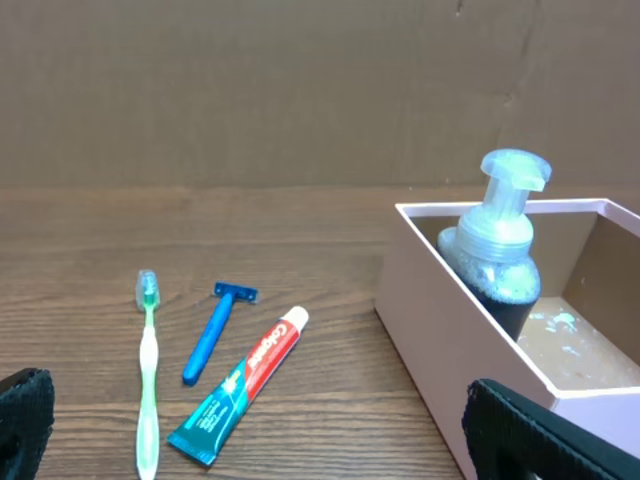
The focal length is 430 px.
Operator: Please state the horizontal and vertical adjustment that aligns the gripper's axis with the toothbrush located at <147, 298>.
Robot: The in-plane displacement from the gripper axis to the toothbrush located at <147, 298> amounts to 3.7 inches left and 5.3 inches down.
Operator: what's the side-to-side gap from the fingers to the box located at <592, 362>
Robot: Relative to the jaws, the side-to-side position of the box located at <592, 362> is 10.3 inches right.
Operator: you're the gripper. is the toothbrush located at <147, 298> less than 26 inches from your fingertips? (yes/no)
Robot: Yes.
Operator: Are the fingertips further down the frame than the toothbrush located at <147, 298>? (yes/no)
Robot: Yes.
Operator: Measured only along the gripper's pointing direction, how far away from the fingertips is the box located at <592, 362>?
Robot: Moving straight along its axis, the tool tip reaches the level of the box located at <592, 362> after 7.4 inches.
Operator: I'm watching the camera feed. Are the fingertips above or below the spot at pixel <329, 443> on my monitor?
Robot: The fingertips appear above the spot at pixel <329, 443> in the photo.
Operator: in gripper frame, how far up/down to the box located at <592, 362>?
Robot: The gripper's vertical error to the box located at <592, 362>, expressed in its own frame, is 6.2 inches down.
